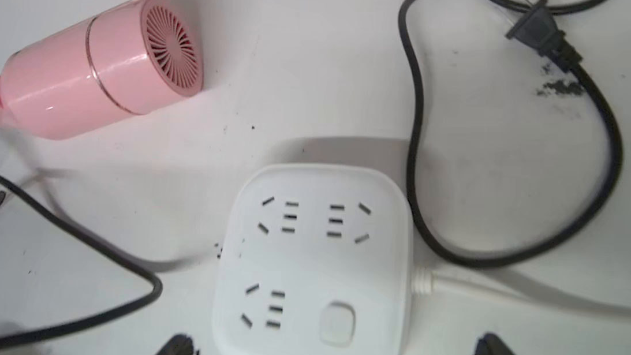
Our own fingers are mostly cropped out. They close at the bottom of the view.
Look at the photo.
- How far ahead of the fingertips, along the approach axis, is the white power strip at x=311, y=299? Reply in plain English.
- 0.071 m ahead.
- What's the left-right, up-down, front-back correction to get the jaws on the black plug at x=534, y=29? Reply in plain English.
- I'd say 0.112 m right, 0.038 m up and 0.159 m forward.
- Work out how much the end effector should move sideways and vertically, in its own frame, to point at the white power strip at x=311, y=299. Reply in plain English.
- The in-plane displacement from the gripper axis to the white power strip at x=311, y=299 amounts to 0.012 m left and 0.062 m down.
